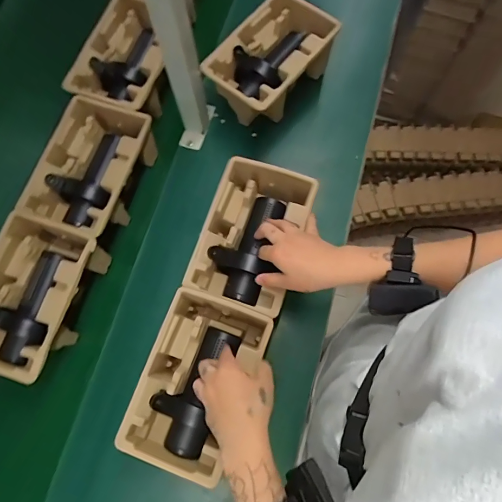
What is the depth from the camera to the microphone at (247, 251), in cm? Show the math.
Opposite edges: (284, 203), (223, 296)
True span across the view ≈ 17.3 cm
Span in the image = √((284 - 223)² + (296 - 203)²) = 111 px
Focal length ≈ 390 px
Distance = focal length × true span / span in the image = 390 × 17.3 / 111 = 60.8 cm
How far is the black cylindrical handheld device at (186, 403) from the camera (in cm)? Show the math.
Opposite edges: (213, 327), (170, 452)
True span across the view ≈ 18.2 cm
Span in the image = √((213 - 170)² + (452 - 327)²) = 132 px
Distance = focal length × true span / span in the image = 390 × 18.2 / 132 = 53.8 cm
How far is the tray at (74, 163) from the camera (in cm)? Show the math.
Opposite edges: (119, 108), (59, 222)
True span across the view ≈ 22.2 cm
Span in the image = √((119 - 59)² + (222 - 108)²) = 129 px
Distance = focal length × true span / span in the image = 390 × 22.2 / 129 = 67.1 cm
